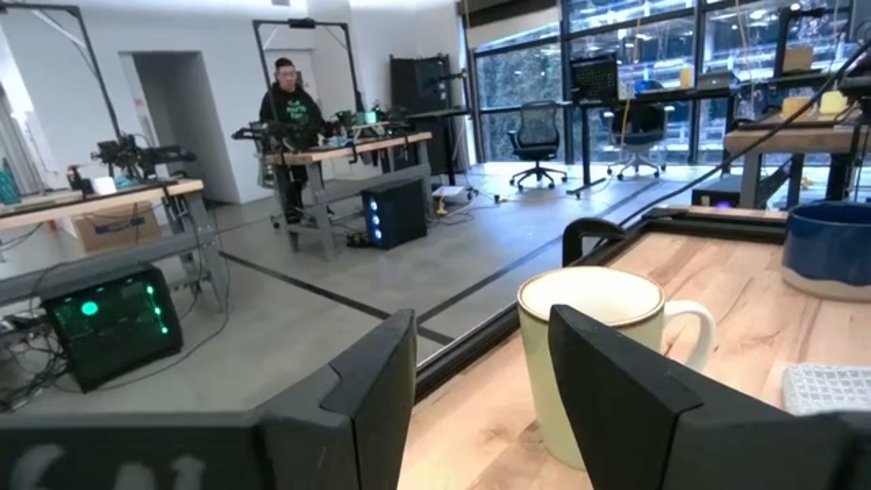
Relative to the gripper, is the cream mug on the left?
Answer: No.
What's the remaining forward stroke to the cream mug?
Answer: 166 mm.
